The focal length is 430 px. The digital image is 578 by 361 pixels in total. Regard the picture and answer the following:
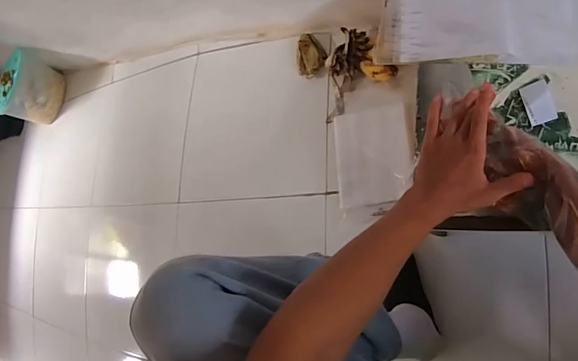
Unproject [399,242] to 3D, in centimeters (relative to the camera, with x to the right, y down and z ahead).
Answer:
(11.1, 6.5, 42.7)

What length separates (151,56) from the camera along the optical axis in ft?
4.008

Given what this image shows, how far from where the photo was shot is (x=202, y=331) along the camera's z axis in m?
0.346

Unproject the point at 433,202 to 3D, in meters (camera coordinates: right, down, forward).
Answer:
(0.163, 0.026, 0.469)

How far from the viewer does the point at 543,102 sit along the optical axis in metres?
0.492

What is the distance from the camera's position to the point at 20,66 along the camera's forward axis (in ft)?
4.559

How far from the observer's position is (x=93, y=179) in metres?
1.231

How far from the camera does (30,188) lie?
57.57 inches

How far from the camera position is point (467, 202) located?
1.549 feet

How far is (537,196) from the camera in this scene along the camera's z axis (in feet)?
1.406

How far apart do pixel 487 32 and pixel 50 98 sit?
1.501m

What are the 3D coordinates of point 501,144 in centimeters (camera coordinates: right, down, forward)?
(26.1, -4.2, 48.5)

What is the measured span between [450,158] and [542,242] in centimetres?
27.2

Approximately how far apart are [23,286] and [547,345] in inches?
63.95

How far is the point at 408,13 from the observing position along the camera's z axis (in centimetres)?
60.6

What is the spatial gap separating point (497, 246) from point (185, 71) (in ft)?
2.929
